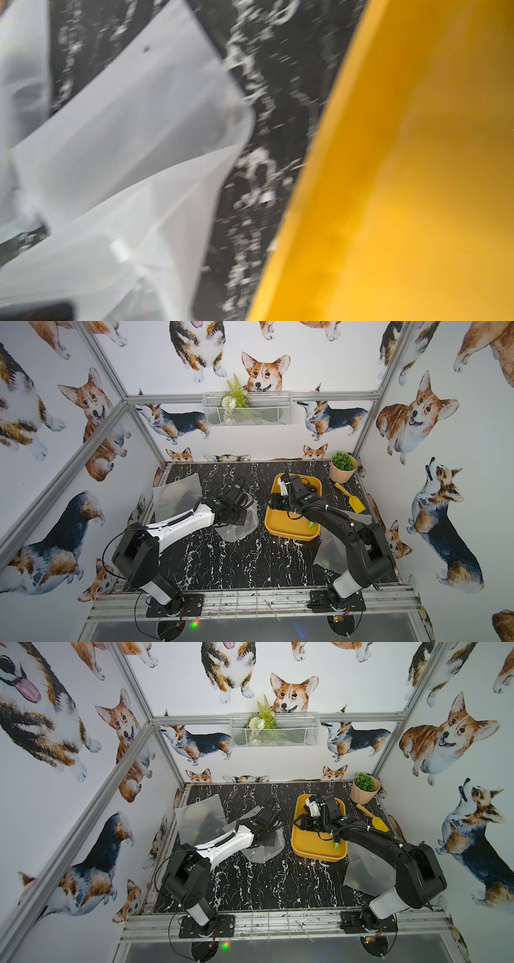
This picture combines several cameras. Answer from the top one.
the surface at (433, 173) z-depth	7.6 in.
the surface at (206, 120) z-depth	10.5 in.
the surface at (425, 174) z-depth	7.6 in.
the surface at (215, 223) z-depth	9.9 in.
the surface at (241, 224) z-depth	9.5 in.
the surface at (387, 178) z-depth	7.9 in.
